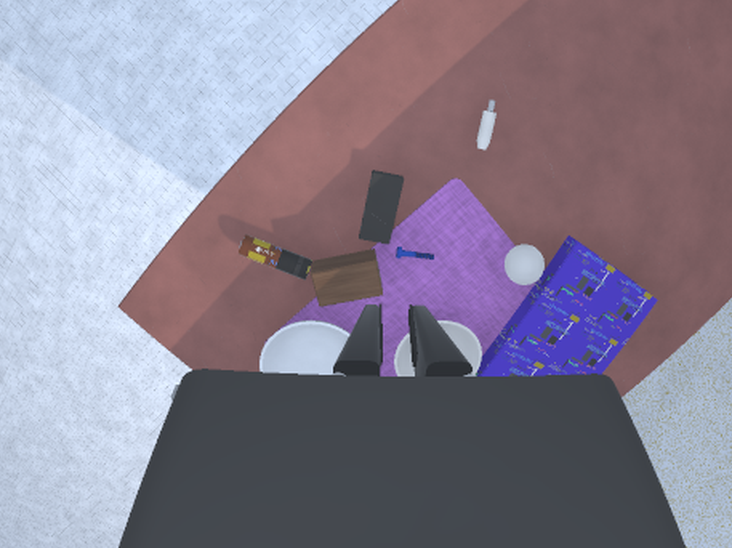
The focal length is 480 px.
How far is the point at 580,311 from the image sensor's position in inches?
18.70

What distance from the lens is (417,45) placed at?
398 mm

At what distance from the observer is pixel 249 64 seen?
1199 mm

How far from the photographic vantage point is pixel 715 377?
0.701 metres

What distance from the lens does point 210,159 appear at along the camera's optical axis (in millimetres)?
1296

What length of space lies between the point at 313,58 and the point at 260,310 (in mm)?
932

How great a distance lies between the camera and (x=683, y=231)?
1.535ft

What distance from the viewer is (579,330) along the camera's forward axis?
48.4 centimetres

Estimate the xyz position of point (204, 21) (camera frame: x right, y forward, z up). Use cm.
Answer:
(-44.1, 114.6, 68.7)

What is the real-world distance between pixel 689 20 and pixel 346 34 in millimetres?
960

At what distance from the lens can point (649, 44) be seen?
1.283 feet

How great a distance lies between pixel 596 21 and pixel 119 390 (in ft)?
5.871

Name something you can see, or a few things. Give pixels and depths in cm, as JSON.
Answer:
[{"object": "battery", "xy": [274, 257], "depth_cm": 45.1}, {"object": "plug", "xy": [486, 127], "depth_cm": 41.6}, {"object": "bolt", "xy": [412, 253], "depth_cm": 46.3}, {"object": "bowl", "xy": [303, 348], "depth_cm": 50.6}, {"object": "block", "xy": [380, 207], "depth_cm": 43.8}, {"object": "book", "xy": [569, 319], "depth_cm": 47.8}]

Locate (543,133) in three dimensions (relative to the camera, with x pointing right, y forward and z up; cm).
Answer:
(17.0, 42.9, 13.4)
